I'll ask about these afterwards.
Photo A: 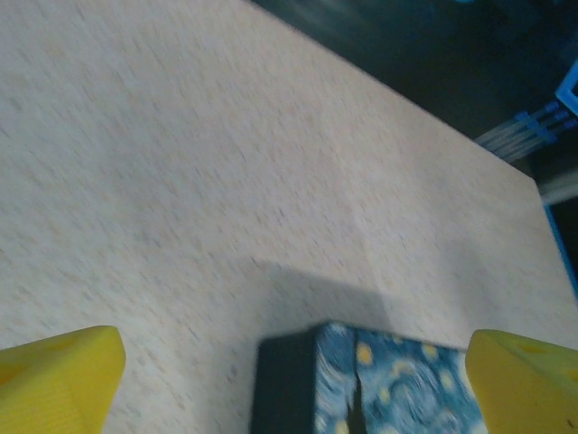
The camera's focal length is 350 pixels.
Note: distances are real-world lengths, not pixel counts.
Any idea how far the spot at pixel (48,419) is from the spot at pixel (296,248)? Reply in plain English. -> The Euclidean distance from the spot at pixel (48,419) to the spot at pixel (296,248) measures 26 centimeters.
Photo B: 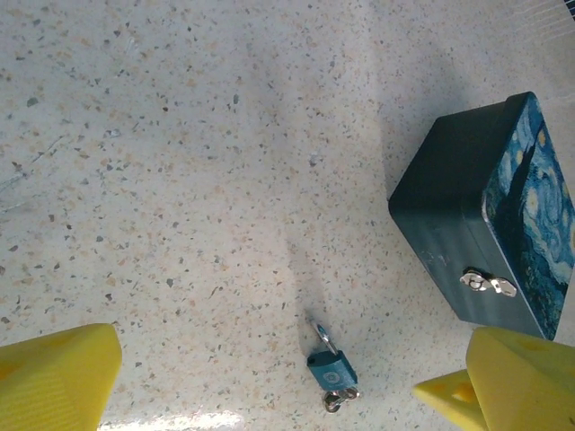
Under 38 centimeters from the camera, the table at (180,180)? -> Yes
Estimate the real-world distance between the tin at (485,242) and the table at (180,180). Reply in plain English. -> The Euclidean distance from the tin at (485,242) to the table at (180,180) measures 20 centimeters.
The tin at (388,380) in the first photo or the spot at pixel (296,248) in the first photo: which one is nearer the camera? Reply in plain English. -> Of the two, the tin at (388,380) in the first photo and the spot at pixel (296,248) in the first photo, the one nearest the camera is the tin at (388,380) in the first photo.
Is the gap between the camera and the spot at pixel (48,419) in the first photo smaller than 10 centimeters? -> Yes
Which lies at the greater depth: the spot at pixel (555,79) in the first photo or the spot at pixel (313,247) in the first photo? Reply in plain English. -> Checking the spot at pixel (555,79) in the first photo against the spot at pixel (313,247) in the first photo, the farther from the camera turns out to be the spot at pixel (555,79) in the first photo.
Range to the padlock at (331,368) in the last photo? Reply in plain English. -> From the lens, the padlock at (331,368) in the last photo is about 22 centimeters away.
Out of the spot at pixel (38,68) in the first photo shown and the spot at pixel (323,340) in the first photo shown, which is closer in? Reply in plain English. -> Of the spot at pixel (38,68) in the first photo shown and the spot at pixel (323,340) in the first photo shown, the lower depth value goes to the spot at pixel (323,340) in the first photo shown.
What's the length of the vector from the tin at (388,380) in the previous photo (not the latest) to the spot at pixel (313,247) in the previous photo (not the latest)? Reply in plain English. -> Going straight from the tin at (388,380) in the previous photo (not the latest) to the spot at pixel (313,247) in the previous photo (not the latest) covers 14 centimeters.
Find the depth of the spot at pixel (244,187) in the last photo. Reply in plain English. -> The photo places the spot at pixel (244,187) in the last photo at a depth of 20 centimeters.
